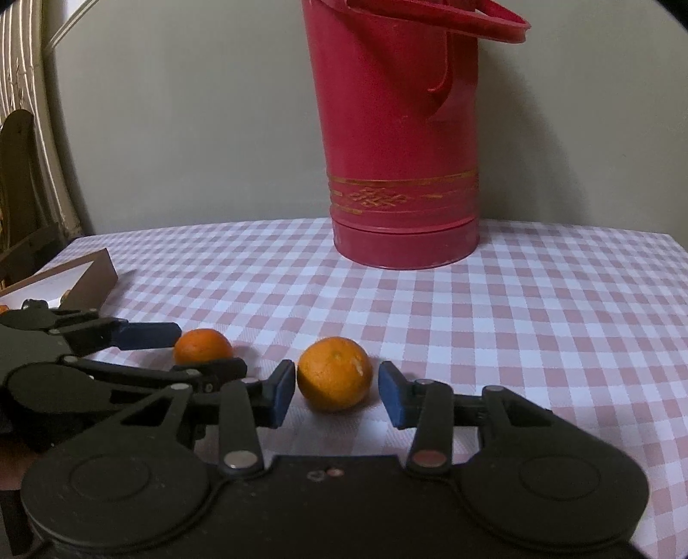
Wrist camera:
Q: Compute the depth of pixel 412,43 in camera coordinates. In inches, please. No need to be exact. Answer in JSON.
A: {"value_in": 6}
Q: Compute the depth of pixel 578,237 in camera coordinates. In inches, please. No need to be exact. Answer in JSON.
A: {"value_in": 11}
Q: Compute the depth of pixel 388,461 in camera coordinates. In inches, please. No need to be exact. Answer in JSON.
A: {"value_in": 2}
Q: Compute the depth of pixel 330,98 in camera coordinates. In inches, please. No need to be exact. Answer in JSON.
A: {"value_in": 9}
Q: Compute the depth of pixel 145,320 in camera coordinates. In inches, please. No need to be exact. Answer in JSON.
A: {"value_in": 10}
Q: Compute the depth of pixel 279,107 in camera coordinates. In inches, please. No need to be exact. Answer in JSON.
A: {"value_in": 14}
